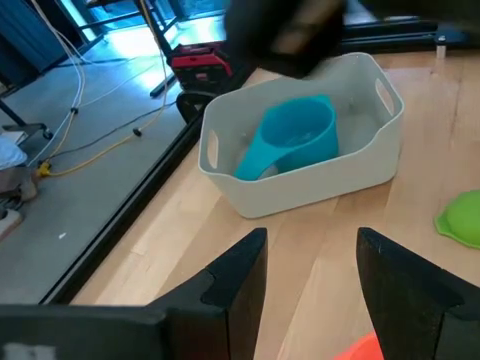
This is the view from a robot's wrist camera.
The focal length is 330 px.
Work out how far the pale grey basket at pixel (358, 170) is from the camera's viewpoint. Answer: 11.7 in
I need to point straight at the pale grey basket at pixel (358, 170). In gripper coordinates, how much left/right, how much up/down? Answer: Right 2.4 in, then down 1.3 in
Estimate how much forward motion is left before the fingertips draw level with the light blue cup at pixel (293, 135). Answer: 11.7 in
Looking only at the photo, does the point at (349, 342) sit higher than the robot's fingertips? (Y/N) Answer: N
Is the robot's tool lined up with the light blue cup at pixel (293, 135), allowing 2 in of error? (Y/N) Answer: Y
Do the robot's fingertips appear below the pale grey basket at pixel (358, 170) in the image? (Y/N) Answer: Y
